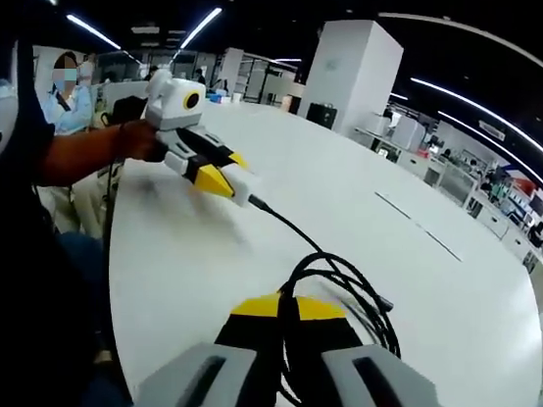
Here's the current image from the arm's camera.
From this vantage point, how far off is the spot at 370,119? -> It's roughly 95.7 in from the lens.
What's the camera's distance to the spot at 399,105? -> Close to 189.2 in.
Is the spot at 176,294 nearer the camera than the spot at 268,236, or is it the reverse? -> the spot at 176,294
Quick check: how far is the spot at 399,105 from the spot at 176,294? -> Around 265.6 in.
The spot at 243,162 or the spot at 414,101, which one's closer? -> The spot at 243,162, it seems.
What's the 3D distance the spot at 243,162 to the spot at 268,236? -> That's roughly 4.2 in.
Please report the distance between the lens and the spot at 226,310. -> The spot at 226,310 sits about 6.7 in away.
